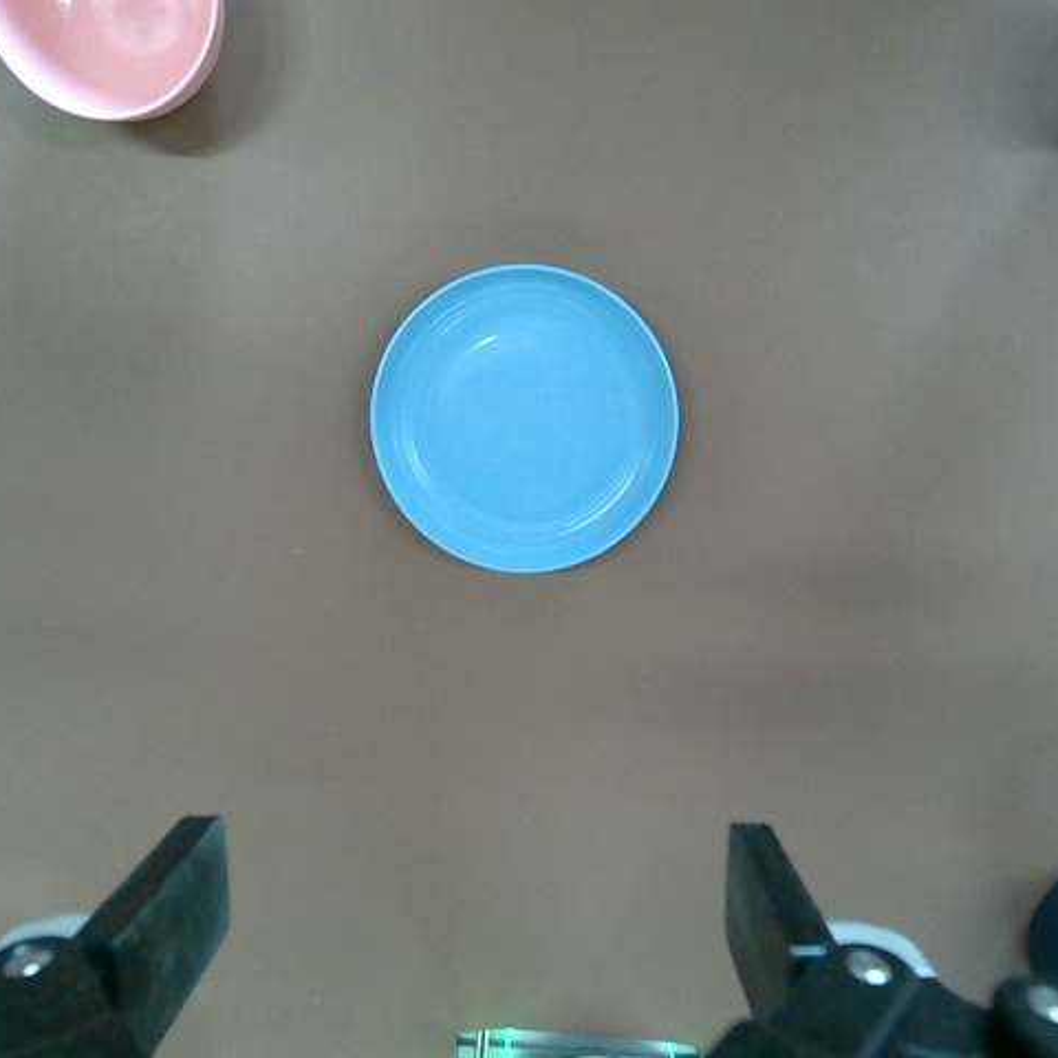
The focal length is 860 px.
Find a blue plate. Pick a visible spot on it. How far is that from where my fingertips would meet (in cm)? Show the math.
Where the fingertips would meet: at (485, 843), depth ≈ 16.4 cm
Blue plate: at (525, 422), depth ≈ 56.7 cm
Ahead = object depth − fingertip depth = 56.7 − 16.4 = 40.3 cm
Right of the fingertips ≈ 0.0 cm
Down from the fingertips ≈ -13.3 cm
Total distance = √(ahead² + right² + down²) = √(40.3² + 0.0² + (-13.3)²) = 42.4 cm
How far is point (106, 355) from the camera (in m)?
0.567
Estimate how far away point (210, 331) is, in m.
0.562
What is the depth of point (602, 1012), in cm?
67.4
